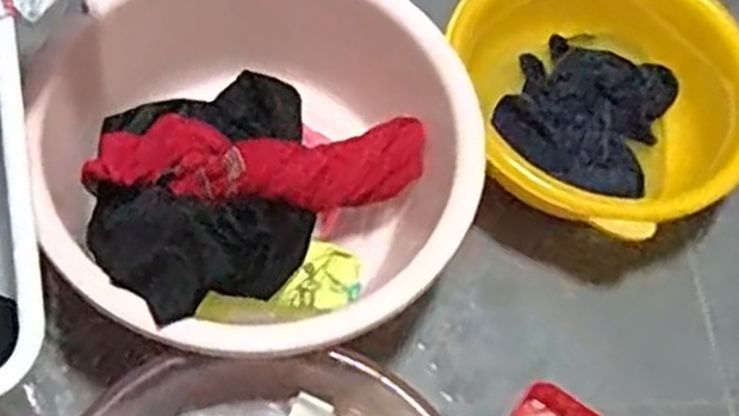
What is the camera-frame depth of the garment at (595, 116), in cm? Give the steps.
Edge pixels: (504, 95), (653, 146)
True size parallel to the image plane ≈ 16.7 cm
Size in pixels = √((653 − 504)² + (146 − 95)²) = 157 px
Focal length ≈ 940 px
Distance from the camera = focal length × true size / size in pixels = 940 × 16.7 / 157 = 100.0 cm
